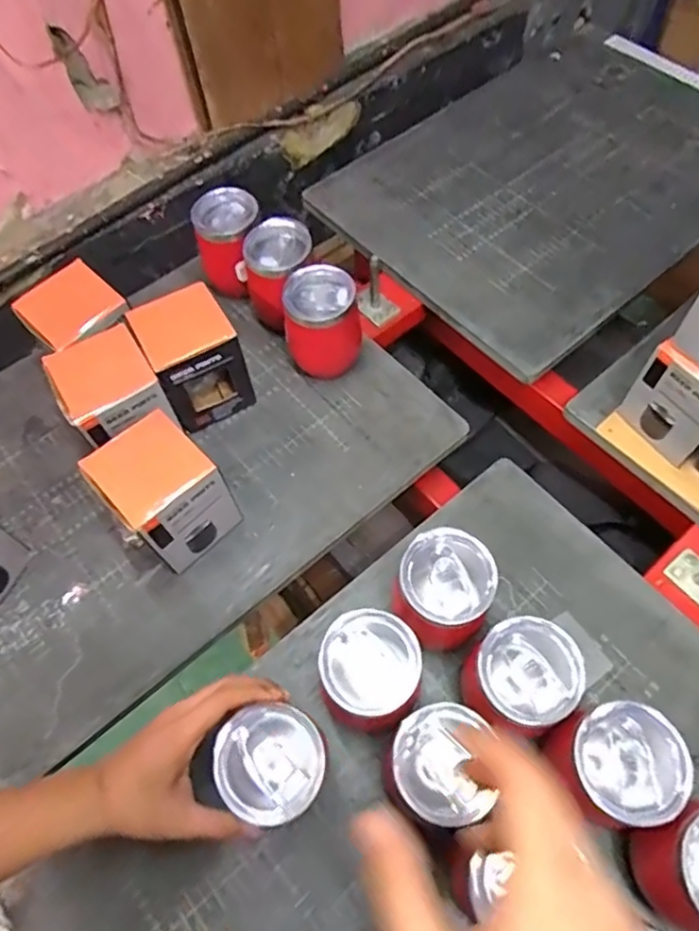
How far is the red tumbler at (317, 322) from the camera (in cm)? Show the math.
Edges: (313, 264), (330, 379)
Actual size ≈ 13.1 cm
Size in pixels = √((330 - 313)² + (379 - 264)²) = 116 px
Focal length ≈ 610 px
Distance from the camera = focal length × actual size / size in pixels = 610 × 13.1 / 116 = 68.9 cm
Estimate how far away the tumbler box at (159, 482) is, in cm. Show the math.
Edges: (114, 436), (212, 547)
Actual size ≈ 14.4 cm
Size in pixels = √((212 - 114)² + (547 - 436)²) = 148 px
Distance from the camera = focal length × actual size / size in pixels = 610 × 14.4 / 148 = 59.4 cm
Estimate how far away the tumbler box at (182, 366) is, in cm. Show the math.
Edges: (164, 296), (228, 417)
Actual size ≈ 15.1 cm
Size in pixels = √((228 - 164)² + (417 - 296)²) = 137 px
Distance from the camera = focal length × actual size / size in pixels = 610 × 15.1 / 137 = 67.2 cm
